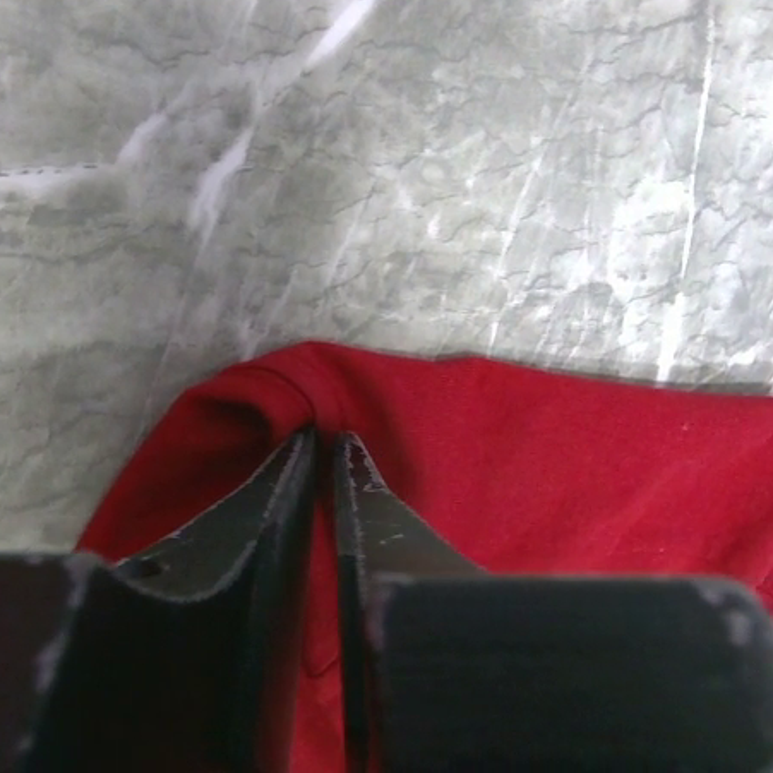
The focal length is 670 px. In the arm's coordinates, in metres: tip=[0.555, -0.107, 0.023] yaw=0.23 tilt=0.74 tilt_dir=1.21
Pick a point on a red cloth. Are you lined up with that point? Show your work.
Red cloth: at (544, 472)
Where the gripper would land if lowered vertically: (310, 435)
Error right in the image ~ 0.068 m
Error up in the image ~ -0.021 m
Image right, in the arm's axes = (cos(yaw), sin(yaw)) = (cos(0.23), sin(0.23)) = (0.974, 0.228)
Image up, in the arm's axes = (-sin(yaw), cos(yaw)) = (-0.228, 0.974)
Move = error right * image right + error up * image up = 0.068 * (0.974, 0.228) + (-0.021) * (-0.228, 0.974) = (0.071, -0.005) m
New position = tip + move = (0.555, -0.107) + (0.071, -0.005) = (0.626, -0.112) m
Length of the move = sqrt(0.071**2 + (-0.005)**2) = 0.071 m
Lined up (within 0.02 m)? 0.071 >= 0.02, so no
